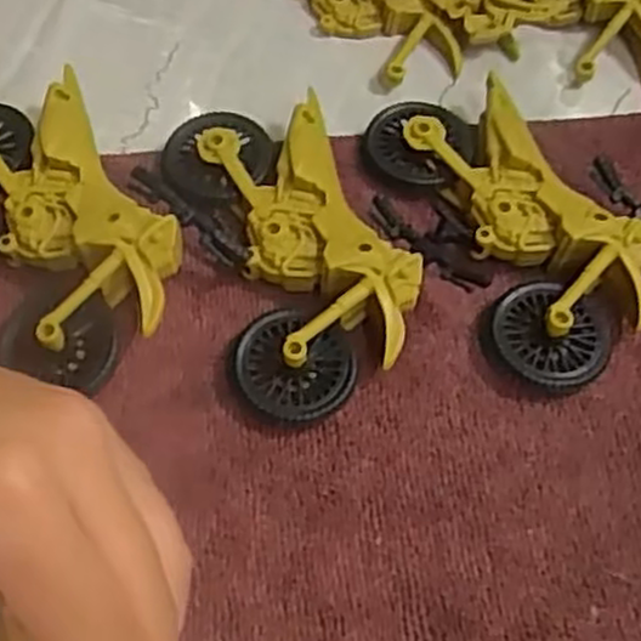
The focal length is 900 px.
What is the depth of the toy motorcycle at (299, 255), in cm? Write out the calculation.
Endpoints: (230, 123), (300, 423)
Real size ≈ 10.0 cm
Size in pixels = √((300 − 230)² + (423 − 123)²) = 308 px
Depth = focal length × real size / size in pixels = 900 × 10.0 / 308 = 29.2 cm
